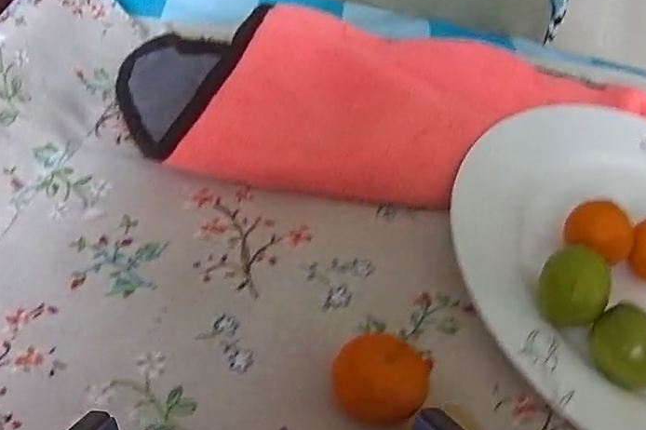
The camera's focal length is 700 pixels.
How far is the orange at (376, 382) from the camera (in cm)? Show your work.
Physical size ≈ 3.2 cm
Edges: (354, 420), (403, 341)
Apparent size = √((403 − 354)² + (420 − 341)²) = 93 px
Depth = focal length × physical size / apparent size = 700 × 3.2 / 93 = 24.1 cm
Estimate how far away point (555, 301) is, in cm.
25.1
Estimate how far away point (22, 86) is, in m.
0.318
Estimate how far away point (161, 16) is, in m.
0.408
